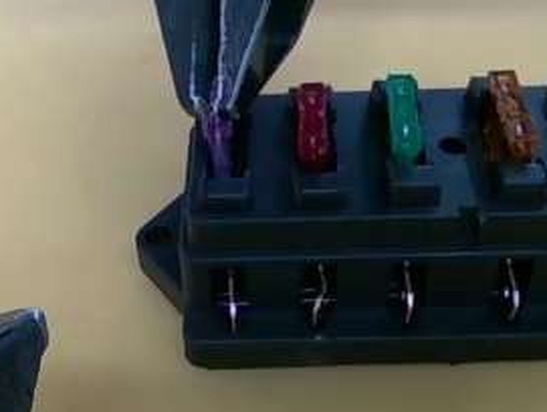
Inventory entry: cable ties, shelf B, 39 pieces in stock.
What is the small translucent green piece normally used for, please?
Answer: Protecting an electrical circuit from overcurrent
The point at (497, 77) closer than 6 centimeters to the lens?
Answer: No.
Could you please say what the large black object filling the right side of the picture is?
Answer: A fuse box
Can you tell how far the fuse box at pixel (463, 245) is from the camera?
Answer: Approx. 13.2 centimeters.
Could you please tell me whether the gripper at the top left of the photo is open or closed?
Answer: It is closed around a small purple piece.
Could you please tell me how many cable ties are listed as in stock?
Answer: 39 pieces
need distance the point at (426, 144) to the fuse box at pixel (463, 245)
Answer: Approx. 1.9 centimeters.
